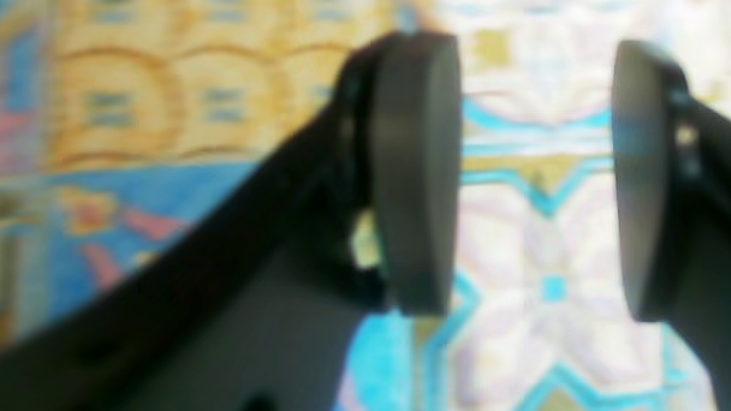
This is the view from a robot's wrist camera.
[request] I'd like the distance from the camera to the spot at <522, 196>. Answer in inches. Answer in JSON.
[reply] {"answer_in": 7.5}
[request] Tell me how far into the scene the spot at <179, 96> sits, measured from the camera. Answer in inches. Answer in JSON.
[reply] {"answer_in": 7.6}
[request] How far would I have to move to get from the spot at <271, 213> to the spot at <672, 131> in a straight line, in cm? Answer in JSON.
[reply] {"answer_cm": 5.1}
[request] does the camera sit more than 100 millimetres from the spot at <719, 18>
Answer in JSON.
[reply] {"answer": true}
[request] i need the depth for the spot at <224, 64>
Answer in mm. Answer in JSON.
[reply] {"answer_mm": 193}
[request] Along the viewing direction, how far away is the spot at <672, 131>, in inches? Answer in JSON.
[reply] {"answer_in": 3.2}
